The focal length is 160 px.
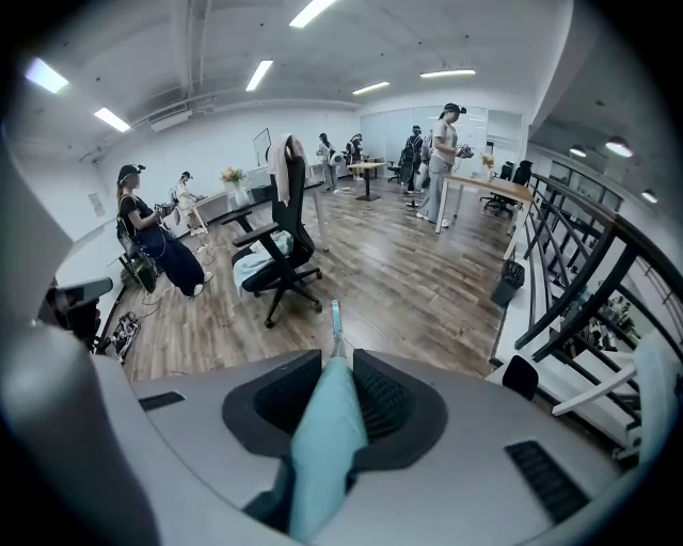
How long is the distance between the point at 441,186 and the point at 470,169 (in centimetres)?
293.6

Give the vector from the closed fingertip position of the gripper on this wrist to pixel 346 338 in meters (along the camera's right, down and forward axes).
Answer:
(0.055, 0.397, 0.913)

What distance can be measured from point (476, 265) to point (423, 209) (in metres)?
1.220

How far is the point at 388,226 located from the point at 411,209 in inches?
34.18

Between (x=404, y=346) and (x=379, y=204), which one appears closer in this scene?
(x=404, y=346)

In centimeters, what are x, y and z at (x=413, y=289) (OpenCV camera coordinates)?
(61.9, 15.7, 126.7)

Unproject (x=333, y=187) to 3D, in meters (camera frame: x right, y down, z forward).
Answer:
(-0.156, -2.345, 4.226)

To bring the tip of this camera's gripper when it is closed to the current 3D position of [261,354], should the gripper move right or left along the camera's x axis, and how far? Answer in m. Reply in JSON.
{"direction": "left", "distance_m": 0.519}

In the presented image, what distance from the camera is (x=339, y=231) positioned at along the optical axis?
2.194m

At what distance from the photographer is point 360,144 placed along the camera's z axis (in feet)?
15.005

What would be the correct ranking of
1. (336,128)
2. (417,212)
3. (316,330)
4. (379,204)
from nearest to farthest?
(316,330) < (417,212) < (379,204) < (336,128)

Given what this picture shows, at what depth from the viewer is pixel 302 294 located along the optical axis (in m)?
1.226

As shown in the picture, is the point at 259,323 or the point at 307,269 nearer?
the point at 259,323

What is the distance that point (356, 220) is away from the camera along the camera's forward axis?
2.443m

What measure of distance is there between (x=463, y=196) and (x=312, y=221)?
370.3 centimetres

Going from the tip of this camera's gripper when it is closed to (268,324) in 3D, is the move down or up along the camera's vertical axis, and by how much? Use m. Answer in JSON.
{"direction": "down", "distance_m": 0.352}

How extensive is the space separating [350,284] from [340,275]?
0.478ft

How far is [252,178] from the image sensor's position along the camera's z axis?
141.2 centimetres

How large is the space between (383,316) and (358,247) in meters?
0.934

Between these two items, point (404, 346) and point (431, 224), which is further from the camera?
point (431, 224)

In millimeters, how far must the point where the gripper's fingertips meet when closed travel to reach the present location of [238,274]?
1015

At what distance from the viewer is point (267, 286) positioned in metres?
1.331

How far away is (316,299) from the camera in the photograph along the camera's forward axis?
3.897 ft

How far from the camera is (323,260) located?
1.713m

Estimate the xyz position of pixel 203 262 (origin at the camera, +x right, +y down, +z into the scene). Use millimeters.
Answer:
(-2100, -121, 2066)

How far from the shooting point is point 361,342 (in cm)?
98.3

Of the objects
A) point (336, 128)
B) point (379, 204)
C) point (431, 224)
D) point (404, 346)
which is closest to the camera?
point (404, 346)
